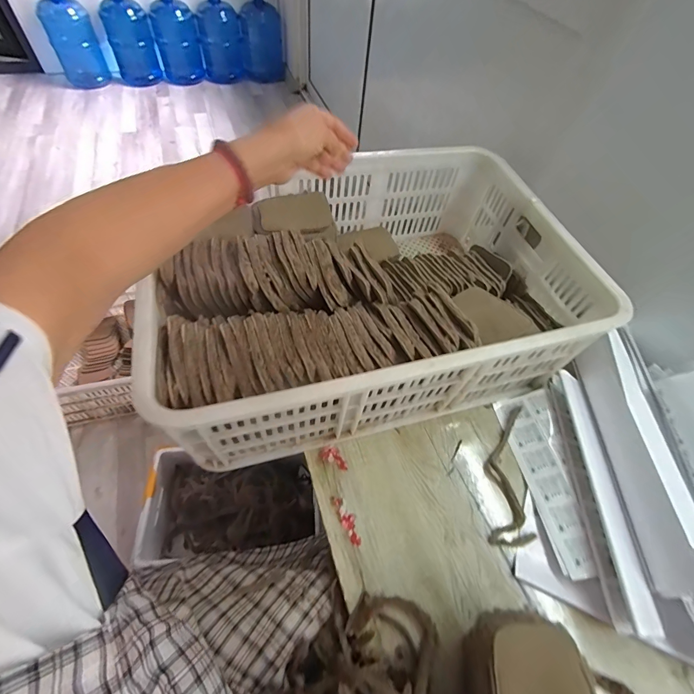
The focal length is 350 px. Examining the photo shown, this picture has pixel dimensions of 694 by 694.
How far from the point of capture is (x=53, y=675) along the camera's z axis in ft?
0.576

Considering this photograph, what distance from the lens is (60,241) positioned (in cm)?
27.0

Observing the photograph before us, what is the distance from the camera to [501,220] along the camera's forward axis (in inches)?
26.87

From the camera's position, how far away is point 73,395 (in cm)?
96.9

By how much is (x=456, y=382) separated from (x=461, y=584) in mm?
260

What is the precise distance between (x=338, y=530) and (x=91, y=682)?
1.042ft

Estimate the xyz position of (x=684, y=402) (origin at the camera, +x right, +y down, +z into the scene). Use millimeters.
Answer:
(478, 79, 502)

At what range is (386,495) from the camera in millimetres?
508

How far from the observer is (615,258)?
694 mm

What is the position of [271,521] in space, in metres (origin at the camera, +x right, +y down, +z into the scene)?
(-0.161, 0.373, 0.759)

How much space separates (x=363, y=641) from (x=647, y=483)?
1.397 feet

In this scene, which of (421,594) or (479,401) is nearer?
(421,594)

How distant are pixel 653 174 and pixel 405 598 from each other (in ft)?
2.689

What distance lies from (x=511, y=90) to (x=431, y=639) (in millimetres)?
1160

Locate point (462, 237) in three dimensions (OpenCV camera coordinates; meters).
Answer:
(0.264, -0.250, 0.807)

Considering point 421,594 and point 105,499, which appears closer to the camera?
point 421,594

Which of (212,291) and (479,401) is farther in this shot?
(479,401)

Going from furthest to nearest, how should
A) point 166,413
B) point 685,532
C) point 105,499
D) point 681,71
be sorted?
1. point 105,499
2. point 681,71
3. point 685,532
4. point 166,413

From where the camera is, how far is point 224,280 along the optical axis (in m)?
0.451

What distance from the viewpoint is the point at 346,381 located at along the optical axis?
0.369 m

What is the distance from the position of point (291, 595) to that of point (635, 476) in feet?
1.628

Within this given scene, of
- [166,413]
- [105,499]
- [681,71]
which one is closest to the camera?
[166,413]

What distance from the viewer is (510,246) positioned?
670 millimetres
